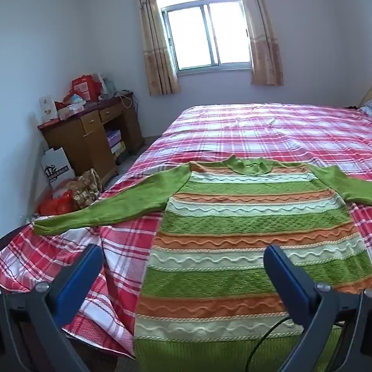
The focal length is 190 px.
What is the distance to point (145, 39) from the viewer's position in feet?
5.801

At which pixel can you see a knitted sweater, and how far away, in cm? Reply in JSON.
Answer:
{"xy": [250, 247], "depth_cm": 30.5}

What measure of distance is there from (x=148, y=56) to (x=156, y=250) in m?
2.309

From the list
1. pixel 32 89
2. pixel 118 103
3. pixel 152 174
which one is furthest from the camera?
pixel 118 103

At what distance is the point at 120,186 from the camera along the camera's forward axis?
0.554 m

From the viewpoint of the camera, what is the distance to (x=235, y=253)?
302 millimetres

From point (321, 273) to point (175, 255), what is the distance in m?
0.254

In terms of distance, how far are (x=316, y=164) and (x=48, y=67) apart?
242.9 centimetres

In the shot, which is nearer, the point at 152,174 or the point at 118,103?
the point at 152,174

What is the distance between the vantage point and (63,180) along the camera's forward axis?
1611 millimetres

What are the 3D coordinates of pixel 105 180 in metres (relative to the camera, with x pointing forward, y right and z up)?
(1.772, -0.784, 0.058)

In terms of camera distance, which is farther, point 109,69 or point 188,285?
point 109,69

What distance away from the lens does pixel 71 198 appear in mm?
1405

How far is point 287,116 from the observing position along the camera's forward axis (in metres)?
0.979

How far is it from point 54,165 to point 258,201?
184.2 cm

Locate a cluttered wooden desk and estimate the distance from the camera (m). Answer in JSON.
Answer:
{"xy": [90, 130], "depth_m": 1.521}

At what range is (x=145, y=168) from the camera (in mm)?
627

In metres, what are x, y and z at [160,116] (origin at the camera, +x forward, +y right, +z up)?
(2.389, -0.328, 0.895)

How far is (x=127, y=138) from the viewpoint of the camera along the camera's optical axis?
2.250 metres
